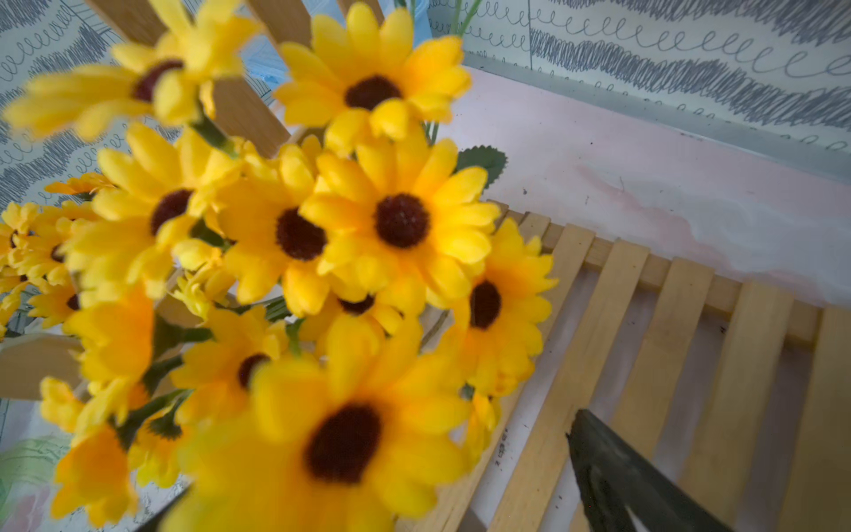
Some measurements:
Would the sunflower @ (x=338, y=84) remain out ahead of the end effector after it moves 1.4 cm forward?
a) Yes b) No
a
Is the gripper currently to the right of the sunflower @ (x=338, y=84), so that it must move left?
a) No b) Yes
b
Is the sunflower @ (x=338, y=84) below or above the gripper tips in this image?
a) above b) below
a
